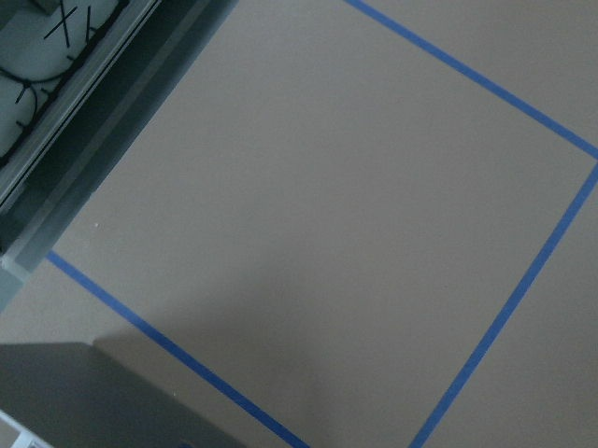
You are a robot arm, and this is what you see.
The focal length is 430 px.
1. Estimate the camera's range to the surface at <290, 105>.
Approximately 444mm.
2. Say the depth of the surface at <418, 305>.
Approximately 420mm.
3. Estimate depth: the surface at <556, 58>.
Approximately 438mm.
